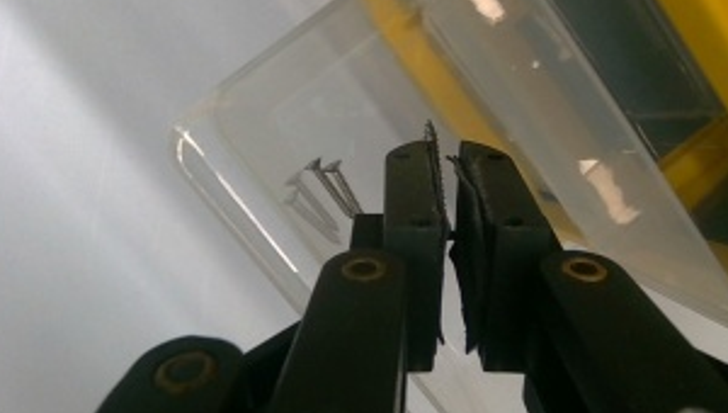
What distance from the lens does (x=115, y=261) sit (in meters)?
0.298

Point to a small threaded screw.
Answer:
(430, 144)

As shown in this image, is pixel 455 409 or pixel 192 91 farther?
pixel 455 409

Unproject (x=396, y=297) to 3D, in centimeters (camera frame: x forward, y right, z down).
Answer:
(6.9, 0.4, 1.2)

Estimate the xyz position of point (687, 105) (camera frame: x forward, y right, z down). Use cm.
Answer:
(19.6, 12.7, -3.9)

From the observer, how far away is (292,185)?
0.298 m

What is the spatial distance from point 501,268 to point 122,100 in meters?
0.263

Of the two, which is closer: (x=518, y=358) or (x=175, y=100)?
(x=518, y=358)

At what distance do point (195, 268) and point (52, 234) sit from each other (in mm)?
76

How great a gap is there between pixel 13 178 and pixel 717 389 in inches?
12.74

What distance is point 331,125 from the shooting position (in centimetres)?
29.7

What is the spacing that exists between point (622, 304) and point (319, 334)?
0.038 metres

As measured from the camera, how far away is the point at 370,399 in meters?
0.054

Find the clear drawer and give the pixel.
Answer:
(374, 91)

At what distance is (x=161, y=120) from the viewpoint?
11.42 inches

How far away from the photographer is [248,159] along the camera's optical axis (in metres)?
0.295

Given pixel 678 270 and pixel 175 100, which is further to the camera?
pixel 175 100

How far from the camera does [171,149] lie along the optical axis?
0.957 ft

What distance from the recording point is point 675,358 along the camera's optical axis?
0.056 metres
